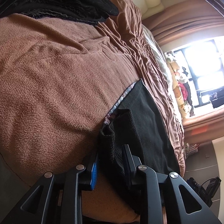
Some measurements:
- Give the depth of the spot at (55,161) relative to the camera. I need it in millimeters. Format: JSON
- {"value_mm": 80}
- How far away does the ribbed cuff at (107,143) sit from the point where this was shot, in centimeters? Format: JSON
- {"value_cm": 12.1}
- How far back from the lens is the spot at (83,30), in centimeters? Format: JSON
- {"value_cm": 19.1}
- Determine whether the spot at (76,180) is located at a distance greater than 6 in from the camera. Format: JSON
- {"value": false}
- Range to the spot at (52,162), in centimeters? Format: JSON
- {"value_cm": 7.7}
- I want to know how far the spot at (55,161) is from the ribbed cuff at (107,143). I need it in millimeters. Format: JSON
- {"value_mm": 64}
